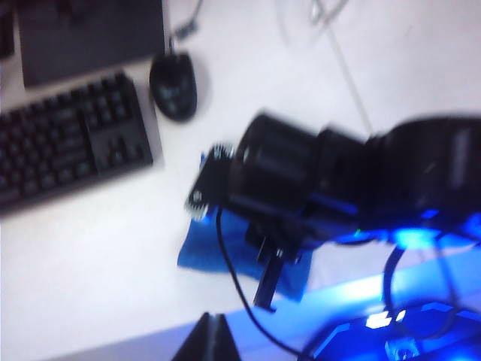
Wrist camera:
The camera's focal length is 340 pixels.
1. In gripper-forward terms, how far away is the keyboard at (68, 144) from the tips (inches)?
Approximately 13.6 inches.
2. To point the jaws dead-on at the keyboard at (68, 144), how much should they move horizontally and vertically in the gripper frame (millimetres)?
Move the gripper 225 millimetres to the left and 94 millimetres down.
